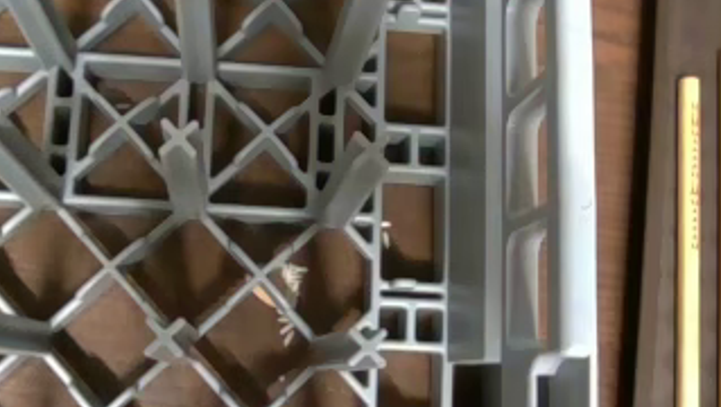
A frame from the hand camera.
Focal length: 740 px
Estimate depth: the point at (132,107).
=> 0.280 meters
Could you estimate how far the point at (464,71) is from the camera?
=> 0.286 meters
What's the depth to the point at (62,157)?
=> 0.266 meters
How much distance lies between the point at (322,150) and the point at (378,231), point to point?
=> 0.038 meters
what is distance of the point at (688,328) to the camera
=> 0.301 meters
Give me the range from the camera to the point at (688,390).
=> 0.295 meters
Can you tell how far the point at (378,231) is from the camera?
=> 0.281 meters
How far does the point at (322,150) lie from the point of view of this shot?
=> 0.285 meters
